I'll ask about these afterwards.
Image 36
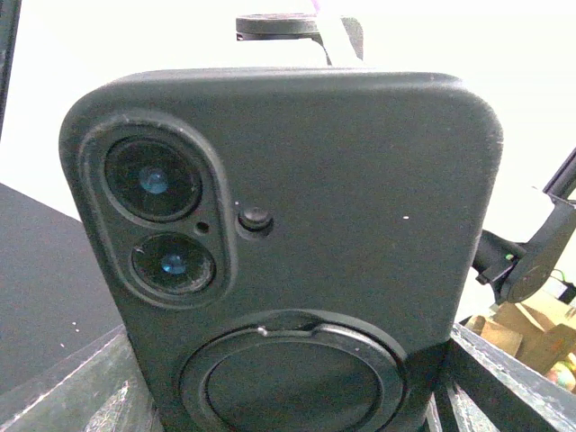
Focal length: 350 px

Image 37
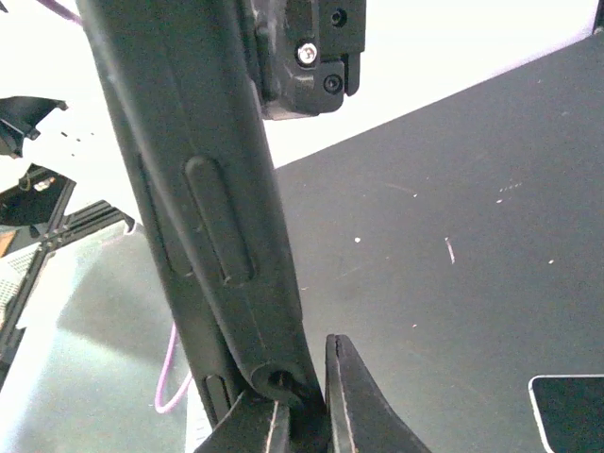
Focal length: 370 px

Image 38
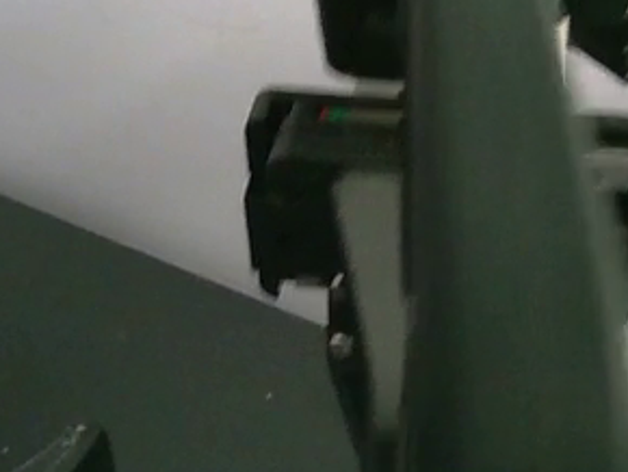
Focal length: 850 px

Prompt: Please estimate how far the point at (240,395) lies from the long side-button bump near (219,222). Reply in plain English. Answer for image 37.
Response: Close to 3.6 centimeters.

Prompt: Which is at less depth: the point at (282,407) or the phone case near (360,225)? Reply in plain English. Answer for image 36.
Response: Should be the phone case near (360,225).

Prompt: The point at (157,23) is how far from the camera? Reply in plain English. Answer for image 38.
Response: It's about 73.9 centimeters away.

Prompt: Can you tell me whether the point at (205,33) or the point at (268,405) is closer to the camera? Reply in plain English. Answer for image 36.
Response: The point at (268,405) sits closer.

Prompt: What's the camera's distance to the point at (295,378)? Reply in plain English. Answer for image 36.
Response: Close to 8.8 centimeters.

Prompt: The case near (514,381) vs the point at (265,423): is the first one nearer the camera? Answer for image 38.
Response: Yes

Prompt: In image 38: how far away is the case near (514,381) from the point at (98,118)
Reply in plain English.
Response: Estimated: 74.9 centimeters.

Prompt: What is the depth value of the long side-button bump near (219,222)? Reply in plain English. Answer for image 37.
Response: 5.9 centimeters, roughly.

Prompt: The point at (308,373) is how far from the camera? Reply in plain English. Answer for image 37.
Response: Roughly 7.2 centimeters.

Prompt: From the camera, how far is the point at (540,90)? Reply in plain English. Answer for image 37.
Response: Around 60.6 centimeters.

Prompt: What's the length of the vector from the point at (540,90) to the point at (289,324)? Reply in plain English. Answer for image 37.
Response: I get 71.7 centimeters.

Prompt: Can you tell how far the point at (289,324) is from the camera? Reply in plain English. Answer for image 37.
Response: The camera is 6.7 centimeters from the point at (289,324).

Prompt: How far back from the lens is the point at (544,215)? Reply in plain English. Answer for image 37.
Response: 46.4 centimeters from the camera.

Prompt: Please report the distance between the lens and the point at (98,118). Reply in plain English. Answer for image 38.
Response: 78.5 centimeters from the camera.

